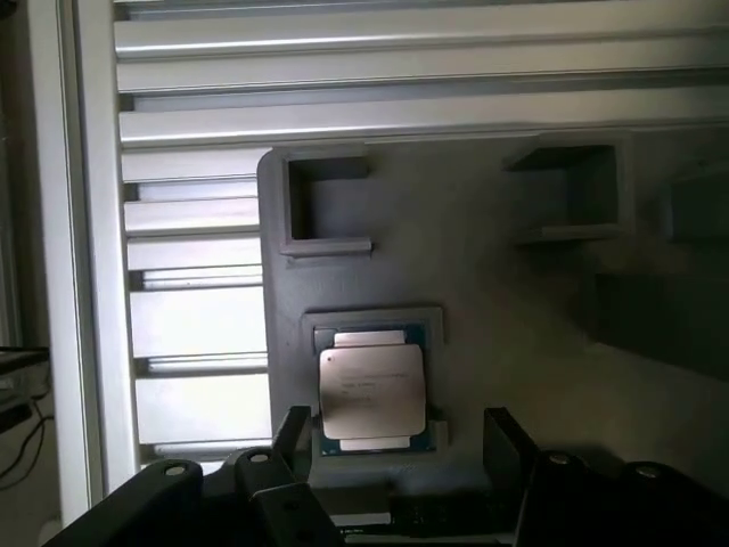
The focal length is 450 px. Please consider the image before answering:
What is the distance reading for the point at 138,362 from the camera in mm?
202

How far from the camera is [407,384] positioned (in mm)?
180

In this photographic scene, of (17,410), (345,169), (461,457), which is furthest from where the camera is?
(17,410)

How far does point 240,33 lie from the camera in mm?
197

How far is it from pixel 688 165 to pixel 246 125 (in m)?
0.193

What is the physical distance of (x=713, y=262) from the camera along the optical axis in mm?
194

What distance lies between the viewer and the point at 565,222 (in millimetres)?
193

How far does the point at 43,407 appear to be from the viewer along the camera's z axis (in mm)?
1038

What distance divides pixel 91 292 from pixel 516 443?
0.622 feet

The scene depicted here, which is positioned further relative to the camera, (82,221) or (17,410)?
(17,410)

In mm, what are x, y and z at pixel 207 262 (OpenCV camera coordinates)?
(-70, -7, 200)

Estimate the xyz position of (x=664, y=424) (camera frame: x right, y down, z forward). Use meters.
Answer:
(0.134, 0.065, 0.197)

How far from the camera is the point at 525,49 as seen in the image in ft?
0.647

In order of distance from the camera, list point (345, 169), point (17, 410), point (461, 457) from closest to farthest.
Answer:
point (345, 169), point (461, 457), point (17, 410)

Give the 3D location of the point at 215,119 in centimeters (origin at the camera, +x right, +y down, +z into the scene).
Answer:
(-6.6, -7.1, 19.7)

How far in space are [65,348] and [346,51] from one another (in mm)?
182

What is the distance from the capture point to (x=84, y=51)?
19.7 cm

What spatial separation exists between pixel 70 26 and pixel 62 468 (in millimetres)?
198

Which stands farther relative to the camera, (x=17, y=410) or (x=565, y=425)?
(x=17, y=410)

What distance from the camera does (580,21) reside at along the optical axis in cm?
19.7

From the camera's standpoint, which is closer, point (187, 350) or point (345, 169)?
point (345, 169)

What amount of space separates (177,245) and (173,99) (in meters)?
0.065
